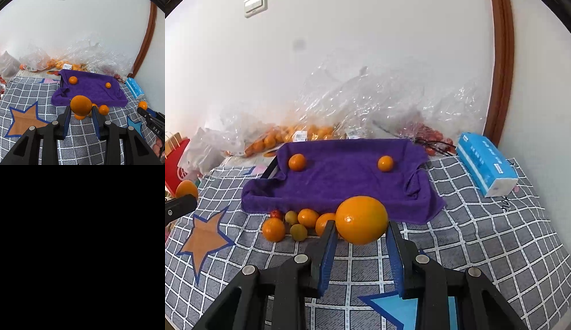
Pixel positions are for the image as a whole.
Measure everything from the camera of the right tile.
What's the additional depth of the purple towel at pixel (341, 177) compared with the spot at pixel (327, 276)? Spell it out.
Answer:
twenty-nine centimetres
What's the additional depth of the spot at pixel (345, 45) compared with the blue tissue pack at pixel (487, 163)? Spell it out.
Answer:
fourteen centimetres
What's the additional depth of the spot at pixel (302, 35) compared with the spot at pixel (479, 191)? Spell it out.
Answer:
nine centimetres
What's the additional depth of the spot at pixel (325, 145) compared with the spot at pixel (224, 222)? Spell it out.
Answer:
eighteen centimetres
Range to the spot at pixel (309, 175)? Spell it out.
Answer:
thirty-seven centimetres
